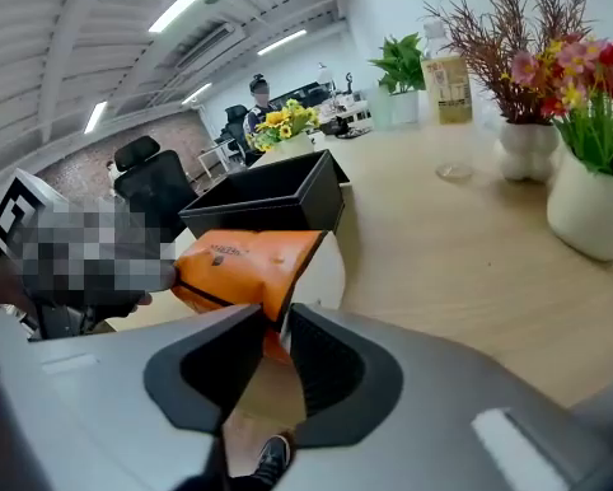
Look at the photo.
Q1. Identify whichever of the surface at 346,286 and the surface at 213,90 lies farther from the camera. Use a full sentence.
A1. Of the surface at 346,286 and the surface at 213,90, the one sitting further away is the surface at 213,90.

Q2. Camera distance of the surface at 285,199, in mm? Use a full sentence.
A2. From where the picture was taken, the surface at 285,199 is about 161 mm away.

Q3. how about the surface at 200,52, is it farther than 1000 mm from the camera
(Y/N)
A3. Y

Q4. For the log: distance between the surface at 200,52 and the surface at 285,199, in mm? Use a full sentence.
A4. The 3D distance between the surface at 200,52 and the surface at 285,199 comes to 4504 mm.

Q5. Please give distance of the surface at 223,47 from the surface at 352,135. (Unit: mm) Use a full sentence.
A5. Between the surface at 223,47 and the surface at 352,135, the distance is 4262 mm.

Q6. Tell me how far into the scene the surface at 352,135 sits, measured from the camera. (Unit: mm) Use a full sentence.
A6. Judging by eye, the surface at 352,135 is 585 mm from the camera.

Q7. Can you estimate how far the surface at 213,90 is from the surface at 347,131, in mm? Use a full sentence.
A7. The vector from the surface at 347,131 to the surface at 213,90 has a length of 5730 mm.

